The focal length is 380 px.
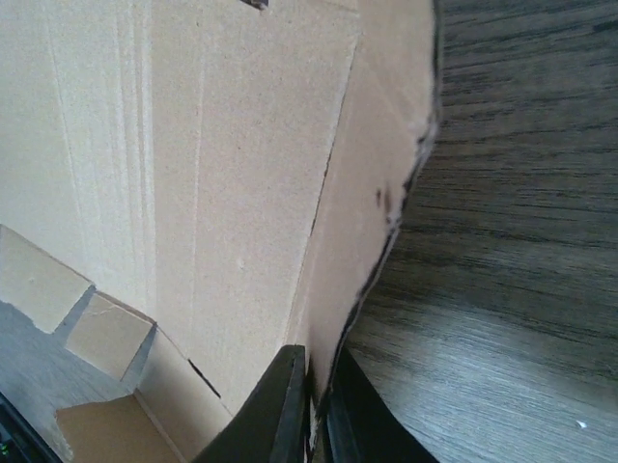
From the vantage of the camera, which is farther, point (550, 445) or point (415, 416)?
point (415, 416)

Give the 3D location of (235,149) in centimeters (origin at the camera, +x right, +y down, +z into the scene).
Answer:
(-3.1, -3.5, 16.0)

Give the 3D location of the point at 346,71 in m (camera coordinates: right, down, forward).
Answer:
(0.013, -0.053, 0.125)

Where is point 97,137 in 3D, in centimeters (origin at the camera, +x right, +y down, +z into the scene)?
(-12.4, -5.5, 22.0)

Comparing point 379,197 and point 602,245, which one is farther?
point 379,197

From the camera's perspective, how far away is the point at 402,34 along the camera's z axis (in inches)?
4.54

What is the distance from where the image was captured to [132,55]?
0.181 meters

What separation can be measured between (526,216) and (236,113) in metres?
0.114

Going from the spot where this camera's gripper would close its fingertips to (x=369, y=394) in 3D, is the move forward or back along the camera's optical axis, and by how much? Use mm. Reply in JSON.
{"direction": "back", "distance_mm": 28}

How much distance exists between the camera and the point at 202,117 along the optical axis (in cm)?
16.8

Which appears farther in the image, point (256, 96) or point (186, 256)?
point (186, 256)

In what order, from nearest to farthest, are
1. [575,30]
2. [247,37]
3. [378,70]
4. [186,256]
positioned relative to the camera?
[575,30]
[378,70]
[247,37]
[186,256]

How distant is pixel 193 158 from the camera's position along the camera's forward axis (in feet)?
0.579

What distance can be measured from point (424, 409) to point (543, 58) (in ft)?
0.366

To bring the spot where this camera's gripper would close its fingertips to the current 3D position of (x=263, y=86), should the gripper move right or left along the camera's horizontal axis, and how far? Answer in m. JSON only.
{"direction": "left", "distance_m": 0.019}

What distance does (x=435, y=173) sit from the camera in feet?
0.385

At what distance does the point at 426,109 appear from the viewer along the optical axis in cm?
11.4

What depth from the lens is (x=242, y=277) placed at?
16.5cm

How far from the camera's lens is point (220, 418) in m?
0.185

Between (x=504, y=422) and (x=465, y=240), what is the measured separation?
55mm

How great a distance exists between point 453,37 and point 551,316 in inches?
3.35

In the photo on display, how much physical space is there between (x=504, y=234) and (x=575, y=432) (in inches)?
2.20

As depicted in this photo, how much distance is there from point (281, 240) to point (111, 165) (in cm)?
13.2

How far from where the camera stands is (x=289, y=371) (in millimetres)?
77

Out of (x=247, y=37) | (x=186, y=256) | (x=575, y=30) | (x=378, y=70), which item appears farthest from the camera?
(x=186, y=256)

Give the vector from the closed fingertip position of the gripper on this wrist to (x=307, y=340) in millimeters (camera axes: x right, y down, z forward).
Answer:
(-1, 8, 53)

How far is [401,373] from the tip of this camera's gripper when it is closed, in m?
0.049
